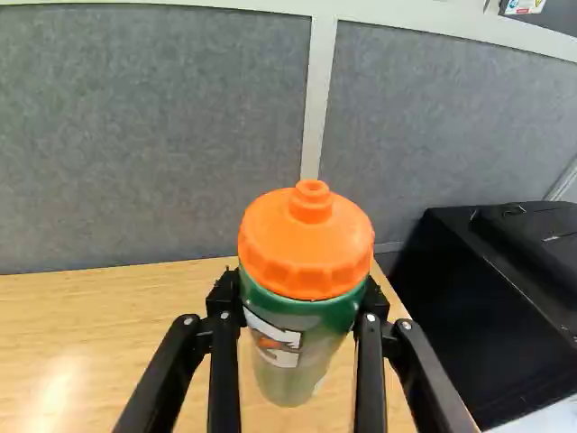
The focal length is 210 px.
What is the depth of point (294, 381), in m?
0.149
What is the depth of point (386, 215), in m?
0.608
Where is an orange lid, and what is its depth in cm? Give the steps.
Pixel: (305, 238)
Endpoints: (238, 239), (373, 239)
Span in the image = 373 - 238 = 135 px
True span ≈ 6.2 cm
Distance = focal length * true span / span in the image = 210 * 6.2 / 135 = 9.6 cm
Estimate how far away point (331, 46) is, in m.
0.349
